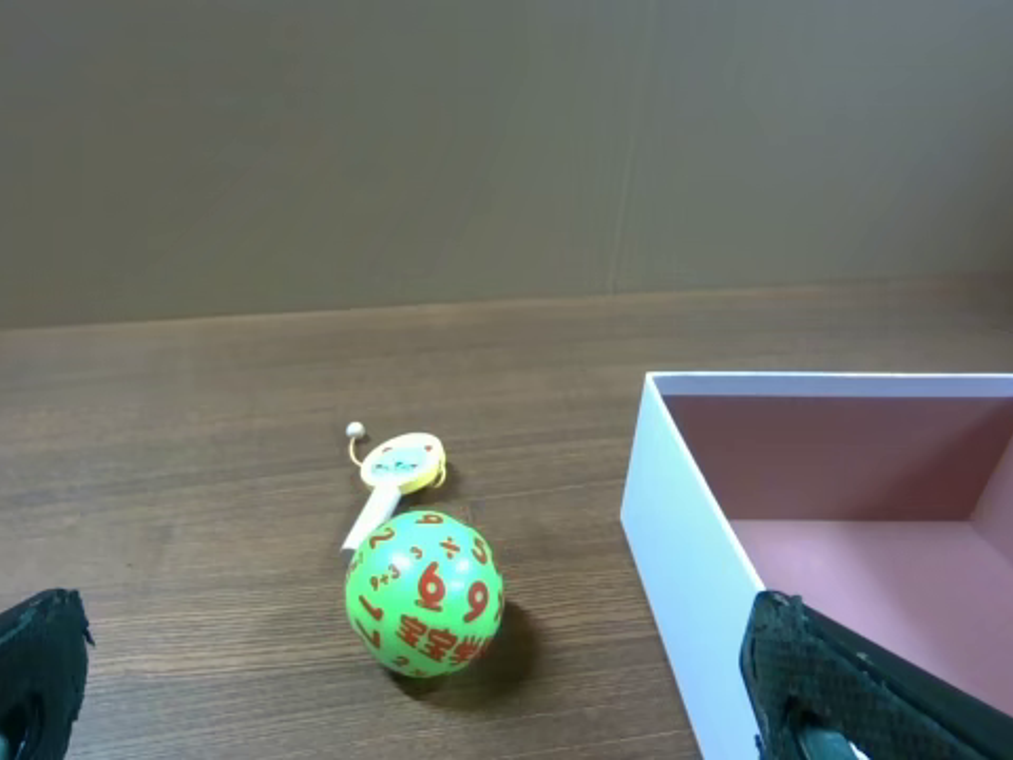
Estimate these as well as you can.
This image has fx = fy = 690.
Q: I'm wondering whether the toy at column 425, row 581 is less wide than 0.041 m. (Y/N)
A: N.
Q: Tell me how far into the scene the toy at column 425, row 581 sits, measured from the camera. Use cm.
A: It's 25.7 cm away.
